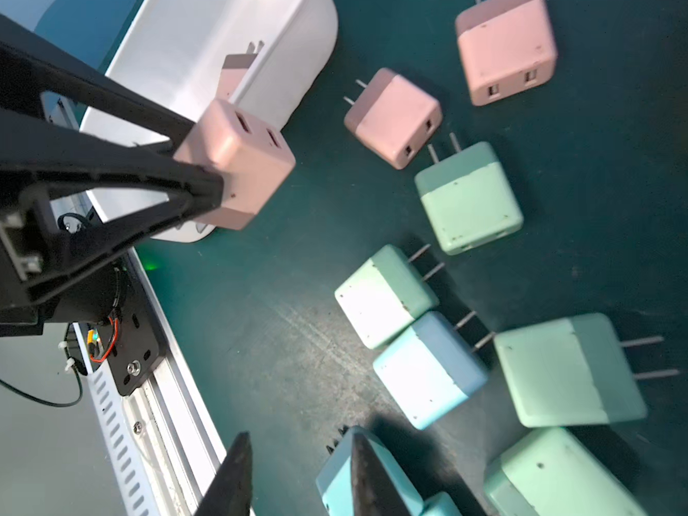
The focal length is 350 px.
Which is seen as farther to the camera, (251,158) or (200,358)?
(200,358)

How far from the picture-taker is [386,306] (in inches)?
7.99

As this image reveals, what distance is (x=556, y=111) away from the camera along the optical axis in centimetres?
21.1

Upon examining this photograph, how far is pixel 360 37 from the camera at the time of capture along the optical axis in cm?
26.8

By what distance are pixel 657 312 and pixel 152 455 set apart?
35.5 cm

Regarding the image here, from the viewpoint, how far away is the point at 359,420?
0.736ft

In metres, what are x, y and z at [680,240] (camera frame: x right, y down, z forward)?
(0.151, -0.007, 0.185)

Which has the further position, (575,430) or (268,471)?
(268,471)

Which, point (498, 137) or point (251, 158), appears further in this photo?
point (498, 137)

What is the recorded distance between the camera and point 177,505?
0.264m

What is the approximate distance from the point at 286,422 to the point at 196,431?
0.292 feet

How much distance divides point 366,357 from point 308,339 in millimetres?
44

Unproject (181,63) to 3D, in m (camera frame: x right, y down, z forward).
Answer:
(-0.156, -0.174, 0.315)

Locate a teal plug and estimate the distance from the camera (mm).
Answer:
(334, 483), 190 mm

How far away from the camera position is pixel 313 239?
25.7 cm

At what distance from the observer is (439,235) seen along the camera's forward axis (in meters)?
0.202

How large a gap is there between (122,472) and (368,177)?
12.98 inches

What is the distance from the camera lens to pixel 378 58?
10.22 inches
